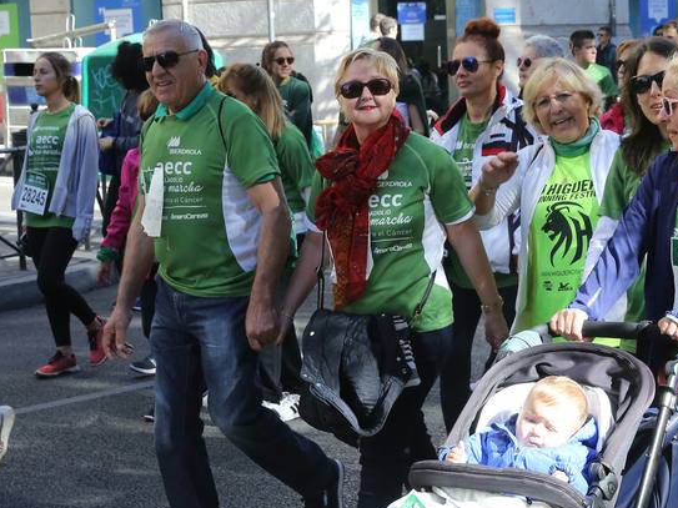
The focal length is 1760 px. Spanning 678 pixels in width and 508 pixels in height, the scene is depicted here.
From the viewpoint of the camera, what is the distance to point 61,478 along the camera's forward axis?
751 centimetres

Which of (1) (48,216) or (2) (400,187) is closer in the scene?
(2) (400,187)

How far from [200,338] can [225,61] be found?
20.5 m

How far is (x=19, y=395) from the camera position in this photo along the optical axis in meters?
9.49

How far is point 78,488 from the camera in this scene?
733cm

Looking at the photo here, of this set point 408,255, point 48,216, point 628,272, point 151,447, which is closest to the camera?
point 628,272

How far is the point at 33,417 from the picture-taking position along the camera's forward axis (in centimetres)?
883

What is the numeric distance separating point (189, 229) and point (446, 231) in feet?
2.78

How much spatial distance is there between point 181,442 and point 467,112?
6.21ft

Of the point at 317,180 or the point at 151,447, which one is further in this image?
the point at 151,447

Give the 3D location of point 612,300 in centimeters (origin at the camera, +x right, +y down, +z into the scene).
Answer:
(74, 13, 473)

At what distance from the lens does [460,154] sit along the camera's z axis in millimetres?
6912

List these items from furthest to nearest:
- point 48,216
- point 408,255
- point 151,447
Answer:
point 48,216 → point 151,447 → point 408,255

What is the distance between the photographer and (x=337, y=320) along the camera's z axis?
5.61 meters

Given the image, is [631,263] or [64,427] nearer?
[631,263]

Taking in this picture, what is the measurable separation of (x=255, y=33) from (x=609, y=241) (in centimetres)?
2174

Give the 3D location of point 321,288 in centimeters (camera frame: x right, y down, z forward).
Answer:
(-6, 12, 616)

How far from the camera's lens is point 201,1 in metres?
26.9

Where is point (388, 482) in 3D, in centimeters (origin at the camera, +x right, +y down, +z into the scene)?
(16, 74, 568)

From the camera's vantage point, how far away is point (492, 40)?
6.80 m

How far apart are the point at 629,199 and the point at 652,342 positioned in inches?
47.6

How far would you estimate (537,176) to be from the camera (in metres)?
6.15

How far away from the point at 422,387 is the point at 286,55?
656 centimetres
